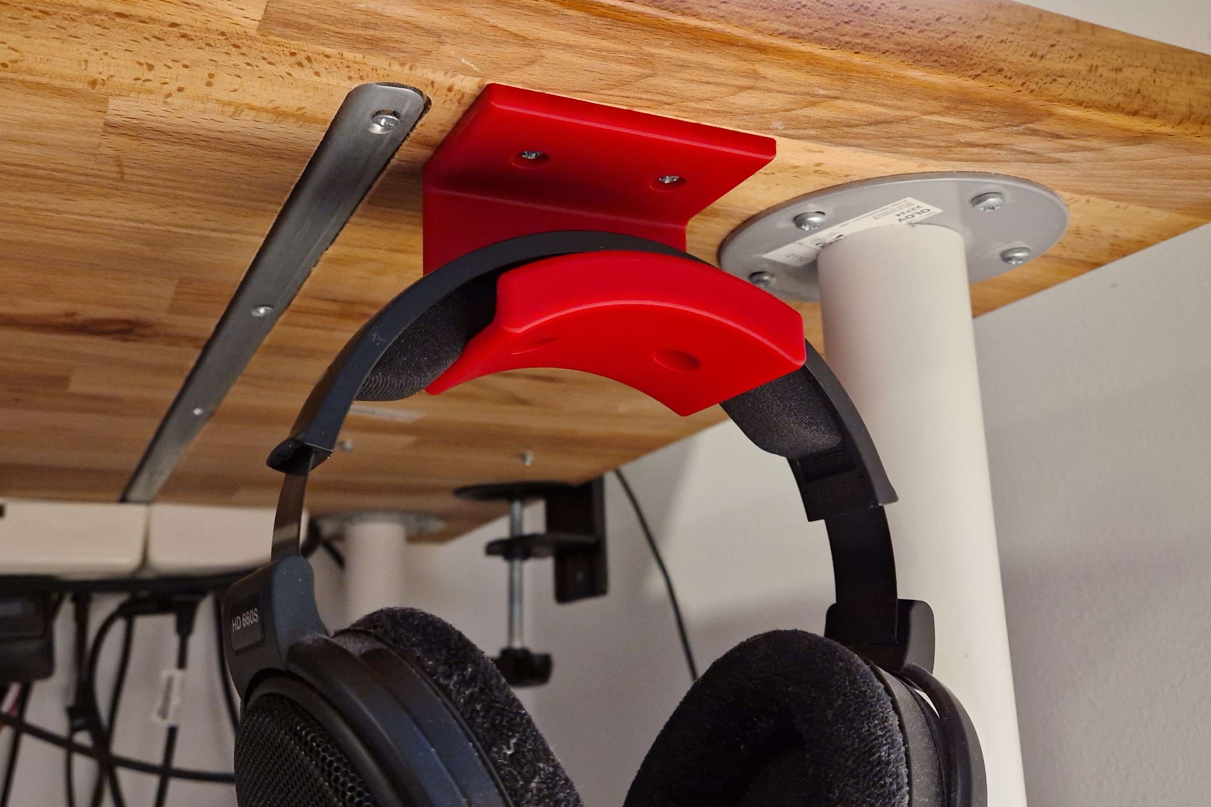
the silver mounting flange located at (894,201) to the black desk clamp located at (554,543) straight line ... 0.51 m.
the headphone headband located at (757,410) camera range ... 0.47 m.
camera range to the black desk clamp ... 0.97 m.
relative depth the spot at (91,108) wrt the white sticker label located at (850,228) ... -0.09 m.
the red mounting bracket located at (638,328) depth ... 0.45 m.
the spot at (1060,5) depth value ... 0.45 m.
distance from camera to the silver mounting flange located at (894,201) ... 0.49 m.
